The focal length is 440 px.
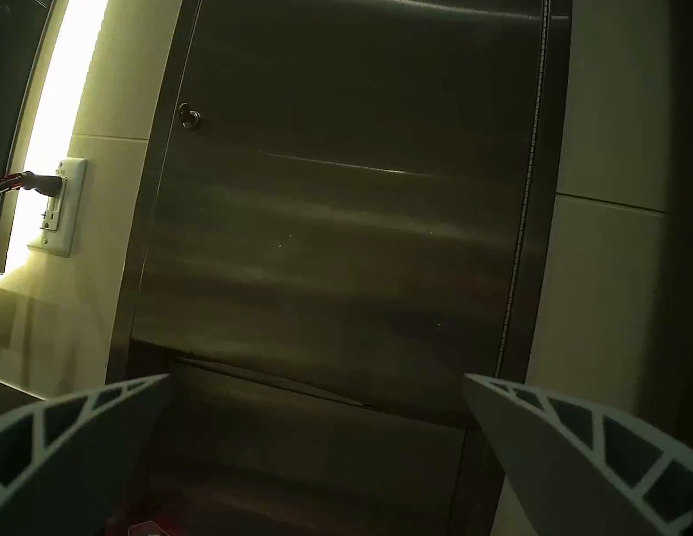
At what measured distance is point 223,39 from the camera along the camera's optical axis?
0.47 m

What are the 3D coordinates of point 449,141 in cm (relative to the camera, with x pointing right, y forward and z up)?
(10.2, 42.4, 12.4)

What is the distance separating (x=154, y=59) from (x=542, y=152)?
1.456ft

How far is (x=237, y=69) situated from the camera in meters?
0.46

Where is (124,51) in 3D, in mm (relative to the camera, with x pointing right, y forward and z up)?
(-272, 492, 269)

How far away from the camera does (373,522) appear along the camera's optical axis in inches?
17.85

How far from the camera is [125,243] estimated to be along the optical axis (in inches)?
18.79

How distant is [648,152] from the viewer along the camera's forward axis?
15.85 inches

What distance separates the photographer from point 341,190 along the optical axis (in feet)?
1.44

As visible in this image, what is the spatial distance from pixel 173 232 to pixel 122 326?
0.12 meters

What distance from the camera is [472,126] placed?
422mm

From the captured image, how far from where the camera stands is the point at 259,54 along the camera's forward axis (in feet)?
1.50

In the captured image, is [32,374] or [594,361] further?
[32,374]

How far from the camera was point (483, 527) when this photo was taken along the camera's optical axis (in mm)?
424

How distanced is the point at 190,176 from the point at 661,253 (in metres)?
0.49

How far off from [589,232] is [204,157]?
40.1 cm

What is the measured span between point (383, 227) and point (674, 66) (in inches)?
13.57

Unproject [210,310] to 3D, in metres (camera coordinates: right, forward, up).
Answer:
(-0.145, 0.454, -0.046)

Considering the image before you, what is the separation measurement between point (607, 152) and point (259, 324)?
386 mm

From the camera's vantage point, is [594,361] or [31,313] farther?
[31,313]
